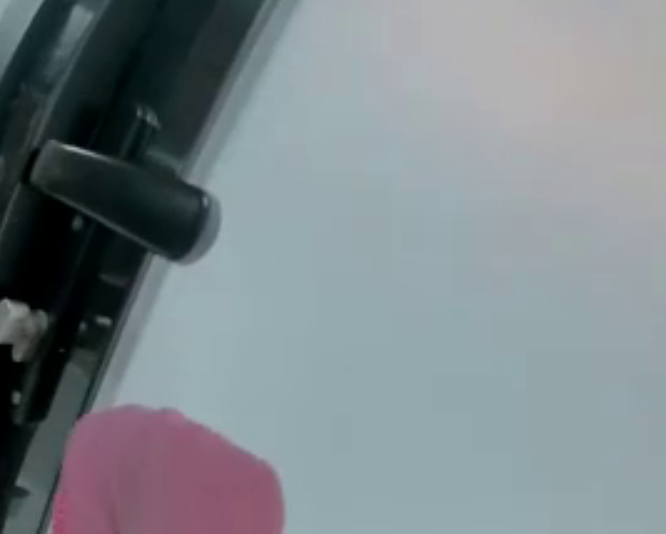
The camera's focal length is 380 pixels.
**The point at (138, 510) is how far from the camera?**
About 7.5cm

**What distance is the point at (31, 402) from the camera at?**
About 15.4cm

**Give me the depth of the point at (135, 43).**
About 20.2cm

